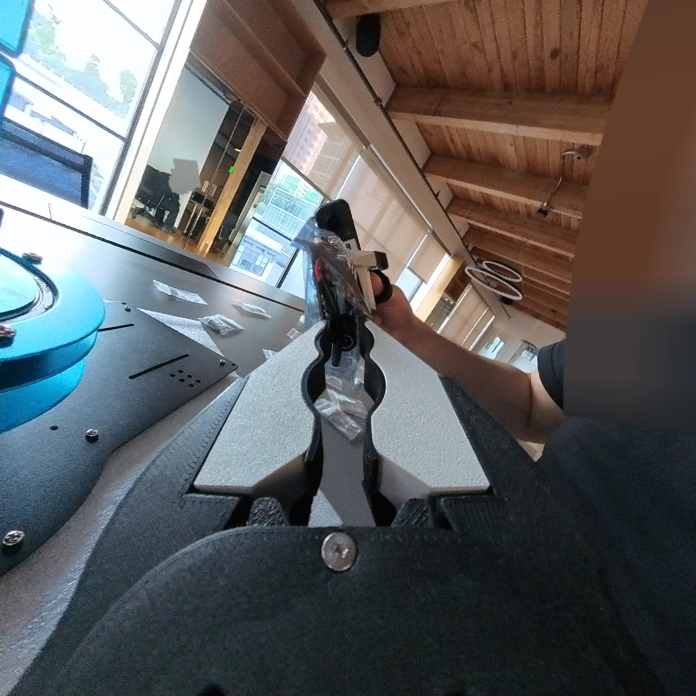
1. Would you say the spot at pixel (332,150) sits under 5 meters away from the camera? Reply YES or NO.
YES
2. is the camera less than 0.1 meters away from the spot at pixel (29,244)
Reply YES or NO.
NO
3. So how far away from us is the spot at pixel (578,71) in this picture?
Looks like 2.30 meters.
4. How far from the spot at pixel (59,19) is the spot at pixel (578,71)?
Roughly 3.89 meters.
5. Taking 1 meter as the threshold, is the spot at pixel (59,19) beyond it from the camera? Reply YES or NO.
YES
6. What's the distance from my viewpoint to the spot at pixel (538,140)?
That's 3.16 meters.
